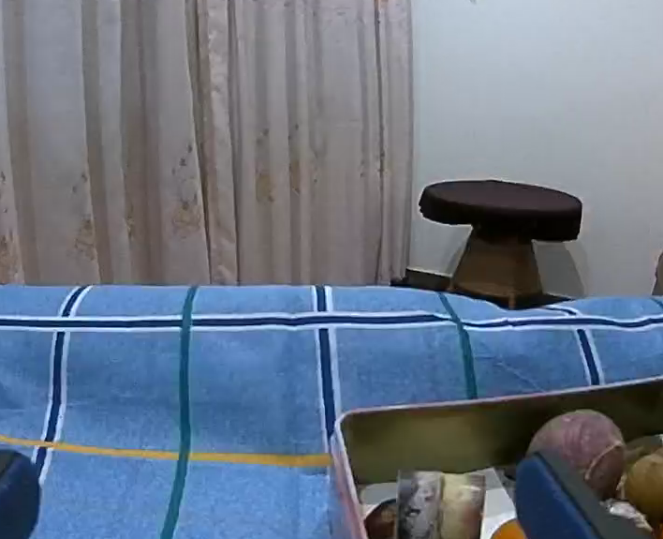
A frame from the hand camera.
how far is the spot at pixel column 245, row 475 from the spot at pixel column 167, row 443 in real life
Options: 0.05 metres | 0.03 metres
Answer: 0.05 metres
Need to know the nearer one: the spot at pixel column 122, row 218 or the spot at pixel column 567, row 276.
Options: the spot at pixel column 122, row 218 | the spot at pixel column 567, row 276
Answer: the spot at pixel column 122, row 218
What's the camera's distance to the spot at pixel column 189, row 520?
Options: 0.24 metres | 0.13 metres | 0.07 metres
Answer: 0.24 metres
